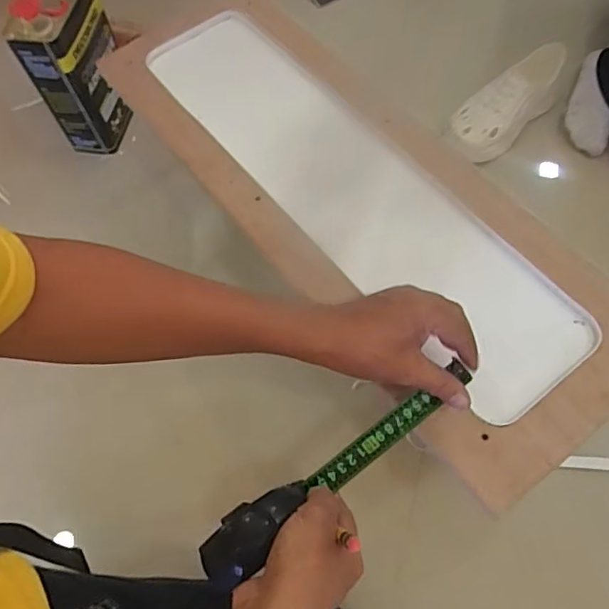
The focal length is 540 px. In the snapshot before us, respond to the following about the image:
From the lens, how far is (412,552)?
0.690 meters

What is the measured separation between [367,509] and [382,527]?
0.029 meters

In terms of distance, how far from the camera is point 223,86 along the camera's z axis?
2.341ft

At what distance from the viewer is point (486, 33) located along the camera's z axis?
4.090 feet

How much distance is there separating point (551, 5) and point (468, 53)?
20.0 cm

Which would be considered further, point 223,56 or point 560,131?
point 560,131

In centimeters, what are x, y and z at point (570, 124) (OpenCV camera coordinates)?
(45.4, -30.8, 91.9)

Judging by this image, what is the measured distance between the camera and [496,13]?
1.229 metres

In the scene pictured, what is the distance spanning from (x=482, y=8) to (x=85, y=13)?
88.1 cm

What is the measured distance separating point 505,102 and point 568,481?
0.604 meters

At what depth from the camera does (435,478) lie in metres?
0.714

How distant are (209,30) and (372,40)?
0.635m

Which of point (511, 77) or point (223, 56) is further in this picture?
point (511, 77)

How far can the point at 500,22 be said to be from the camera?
1.240 metres

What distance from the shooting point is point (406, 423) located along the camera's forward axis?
1.429 ft

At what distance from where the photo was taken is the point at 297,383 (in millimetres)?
785

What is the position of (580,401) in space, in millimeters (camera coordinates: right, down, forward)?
(242, 85, 470)

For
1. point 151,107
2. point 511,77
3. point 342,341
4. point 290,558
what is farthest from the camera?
point 511,77

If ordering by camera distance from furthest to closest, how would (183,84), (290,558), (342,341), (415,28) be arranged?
1. (415,28)
2. (183,84)
3. (342,341)
4. (290,558)

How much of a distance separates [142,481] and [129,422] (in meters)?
0.088

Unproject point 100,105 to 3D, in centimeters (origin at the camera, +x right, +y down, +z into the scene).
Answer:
(-33.2, -32.4, 87.6)

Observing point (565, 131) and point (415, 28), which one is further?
point (415, 28)

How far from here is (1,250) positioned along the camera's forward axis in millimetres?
291
